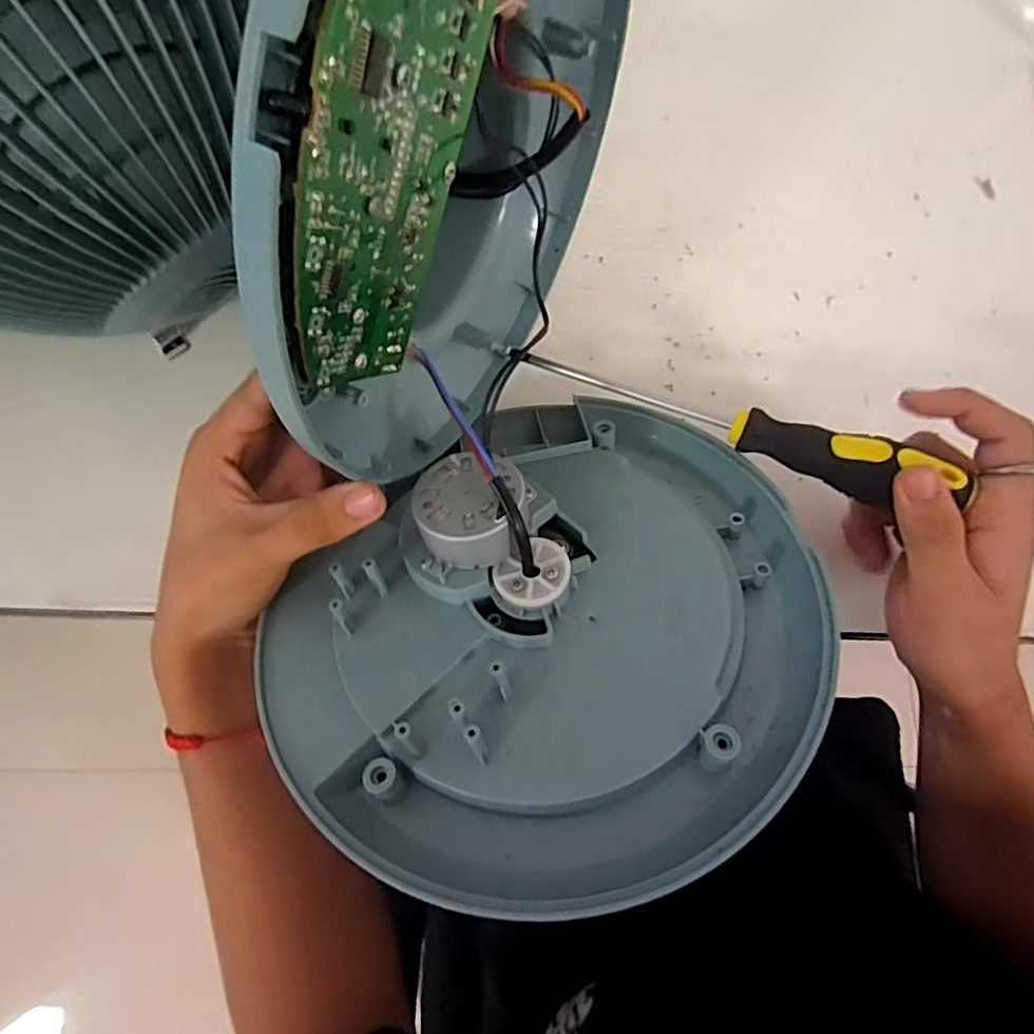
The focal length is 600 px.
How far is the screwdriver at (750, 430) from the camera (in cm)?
29.7
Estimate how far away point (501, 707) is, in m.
0.220
